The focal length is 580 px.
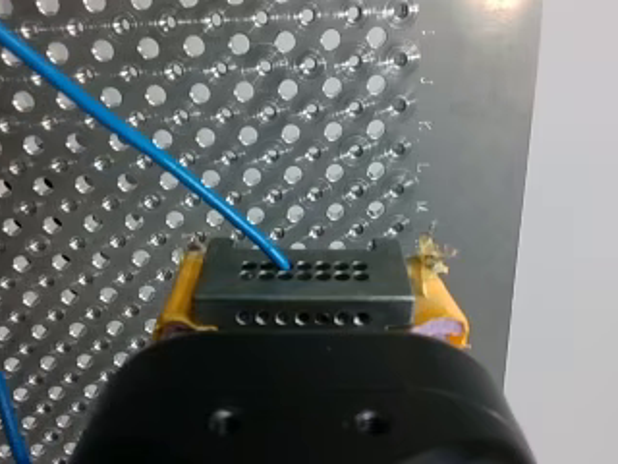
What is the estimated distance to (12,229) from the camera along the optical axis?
11.41 inches

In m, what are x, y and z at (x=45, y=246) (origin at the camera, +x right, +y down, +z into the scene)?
(-0.134, 0.007, 0.292)

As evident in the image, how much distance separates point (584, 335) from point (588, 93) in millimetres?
139

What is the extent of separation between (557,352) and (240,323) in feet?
0.909

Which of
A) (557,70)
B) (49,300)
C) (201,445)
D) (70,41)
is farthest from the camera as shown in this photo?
(49,300)

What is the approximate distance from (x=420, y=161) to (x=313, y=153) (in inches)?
2.02

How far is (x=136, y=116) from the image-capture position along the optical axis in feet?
0.880

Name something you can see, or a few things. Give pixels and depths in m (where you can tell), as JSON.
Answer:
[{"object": "black connector", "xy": [298, 298], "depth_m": 0.113}, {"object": "blue cable", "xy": [130, 134]}]

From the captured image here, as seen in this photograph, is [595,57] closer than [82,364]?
Yes

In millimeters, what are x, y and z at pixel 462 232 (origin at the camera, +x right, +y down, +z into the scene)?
(78, 1, 294)

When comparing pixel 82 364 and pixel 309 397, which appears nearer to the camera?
pixel 309 397

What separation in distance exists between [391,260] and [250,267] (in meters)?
0.030

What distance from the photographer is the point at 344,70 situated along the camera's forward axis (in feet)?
0.860

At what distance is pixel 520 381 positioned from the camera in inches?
13.54

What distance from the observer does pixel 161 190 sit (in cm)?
28.1

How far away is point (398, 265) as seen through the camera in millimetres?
123

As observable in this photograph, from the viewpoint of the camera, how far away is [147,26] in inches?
9.94

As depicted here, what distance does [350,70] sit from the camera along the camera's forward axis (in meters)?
0.262
